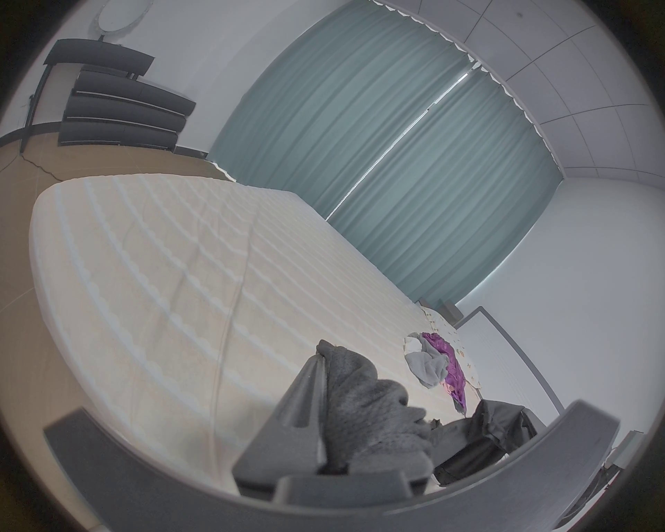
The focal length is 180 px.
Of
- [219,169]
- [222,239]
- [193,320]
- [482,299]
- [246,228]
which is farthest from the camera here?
[219,169]

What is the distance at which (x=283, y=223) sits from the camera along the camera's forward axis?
0.748m

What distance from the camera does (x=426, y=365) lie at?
57.9 cm

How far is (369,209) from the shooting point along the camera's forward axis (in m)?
1.615

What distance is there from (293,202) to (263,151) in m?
0.960

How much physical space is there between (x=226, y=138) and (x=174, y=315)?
226.9 centimetres

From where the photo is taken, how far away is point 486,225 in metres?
1.452

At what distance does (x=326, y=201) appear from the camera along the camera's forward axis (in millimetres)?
1653

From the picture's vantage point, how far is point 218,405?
6.63 inches

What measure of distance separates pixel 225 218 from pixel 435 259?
1.812m

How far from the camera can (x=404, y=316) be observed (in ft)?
3.313

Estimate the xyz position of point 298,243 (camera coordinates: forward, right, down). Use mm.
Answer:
(705, -132, -89)

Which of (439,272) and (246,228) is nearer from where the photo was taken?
(246,228)

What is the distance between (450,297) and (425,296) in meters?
0.319

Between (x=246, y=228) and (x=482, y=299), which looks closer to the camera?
(x=246, y=228)

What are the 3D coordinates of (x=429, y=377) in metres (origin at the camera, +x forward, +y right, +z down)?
(0.551, 0.365, 0.413)

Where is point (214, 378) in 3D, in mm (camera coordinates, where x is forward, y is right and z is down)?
(192, -158, 152)

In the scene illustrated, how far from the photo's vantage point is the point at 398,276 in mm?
1787

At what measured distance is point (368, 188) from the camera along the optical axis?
5.094 ft

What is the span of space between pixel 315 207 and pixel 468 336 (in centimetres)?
187.3

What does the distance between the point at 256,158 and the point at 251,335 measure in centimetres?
193.8

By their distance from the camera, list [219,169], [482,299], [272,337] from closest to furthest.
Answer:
[272,337], [482,299], [219,169]
